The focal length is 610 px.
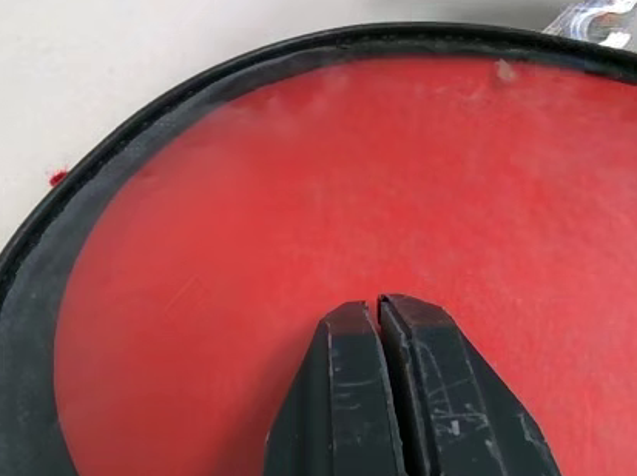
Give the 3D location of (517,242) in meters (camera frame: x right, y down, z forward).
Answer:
(0.041, 0.001, 0.125)

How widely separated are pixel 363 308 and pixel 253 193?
0.047 metres

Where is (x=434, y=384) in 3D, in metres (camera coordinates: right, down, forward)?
(0.013, 0.017, 0.071)

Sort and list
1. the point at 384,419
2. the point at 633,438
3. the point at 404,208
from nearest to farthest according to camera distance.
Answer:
the point at 384,419
the point at 633,438
the point at 404,208

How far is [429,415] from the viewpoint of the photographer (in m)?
0.067

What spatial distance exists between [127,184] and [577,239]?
0.318 ft

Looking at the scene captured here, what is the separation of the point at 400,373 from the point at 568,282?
58 millimetres

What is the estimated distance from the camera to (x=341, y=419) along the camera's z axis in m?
0.066

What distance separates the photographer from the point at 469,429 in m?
0.065

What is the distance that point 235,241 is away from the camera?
12.8cm

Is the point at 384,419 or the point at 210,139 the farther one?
the point at 210,139

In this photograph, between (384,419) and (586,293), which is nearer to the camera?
(384,419)

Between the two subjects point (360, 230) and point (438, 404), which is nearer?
point (438, 404)

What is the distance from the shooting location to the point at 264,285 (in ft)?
0.396

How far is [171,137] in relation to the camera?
0.141 metres

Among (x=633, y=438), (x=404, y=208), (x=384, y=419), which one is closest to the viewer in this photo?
(x=384, y=419)

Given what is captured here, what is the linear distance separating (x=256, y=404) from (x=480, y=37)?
111mm

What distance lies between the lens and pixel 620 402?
10.3cm

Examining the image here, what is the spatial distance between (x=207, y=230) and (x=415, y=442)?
0.077 metres

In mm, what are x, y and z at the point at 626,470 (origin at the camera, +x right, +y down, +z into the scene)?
(49, 37, 96)

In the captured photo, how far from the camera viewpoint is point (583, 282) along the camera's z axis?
0.389 ft

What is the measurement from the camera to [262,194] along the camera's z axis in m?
0.135
